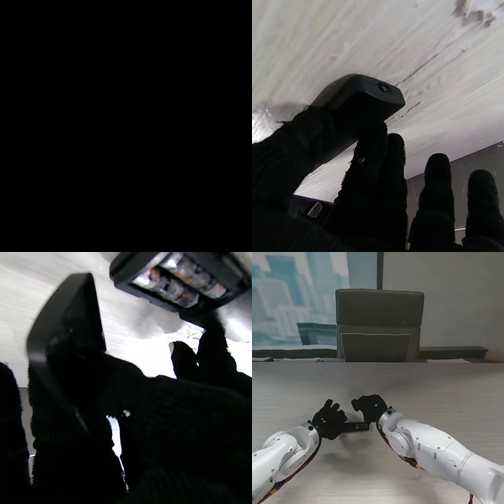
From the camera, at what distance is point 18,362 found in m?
0.21

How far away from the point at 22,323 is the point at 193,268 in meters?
0.10

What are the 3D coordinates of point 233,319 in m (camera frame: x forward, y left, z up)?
(0.126, -0.066, 0.036)

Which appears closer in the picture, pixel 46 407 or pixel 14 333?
pixel 46 407

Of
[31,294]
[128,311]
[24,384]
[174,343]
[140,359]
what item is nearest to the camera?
[31,294]

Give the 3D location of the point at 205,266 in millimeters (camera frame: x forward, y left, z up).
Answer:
(77, -30, 43)

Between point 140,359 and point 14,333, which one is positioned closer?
point 14,333

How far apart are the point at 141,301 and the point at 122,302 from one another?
1.1 centimetres

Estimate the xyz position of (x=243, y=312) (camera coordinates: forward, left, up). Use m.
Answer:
(0.119, -0.068, 0.038)

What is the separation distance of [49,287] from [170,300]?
61 millimetres

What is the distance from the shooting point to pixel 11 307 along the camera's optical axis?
102 mm

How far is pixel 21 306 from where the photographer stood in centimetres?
10.3

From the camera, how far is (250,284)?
96 mm

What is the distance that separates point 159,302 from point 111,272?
30 millimetres

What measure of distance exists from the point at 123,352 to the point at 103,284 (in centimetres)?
12.3

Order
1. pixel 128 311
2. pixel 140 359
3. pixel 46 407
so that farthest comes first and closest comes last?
pixel 140 359 → pixel 128 311 → pixel 46 407

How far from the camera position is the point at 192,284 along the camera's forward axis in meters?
0.09

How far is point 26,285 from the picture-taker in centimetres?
8.7

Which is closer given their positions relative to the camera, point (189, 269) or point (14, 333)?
point (189, 269)

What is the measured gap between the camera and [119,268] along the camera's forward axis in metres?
0.08

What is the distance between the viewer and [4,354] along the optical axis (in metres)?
0.18

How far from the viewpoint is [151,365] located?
0.31 metres

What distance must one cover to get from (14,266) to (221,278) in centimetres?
8.8
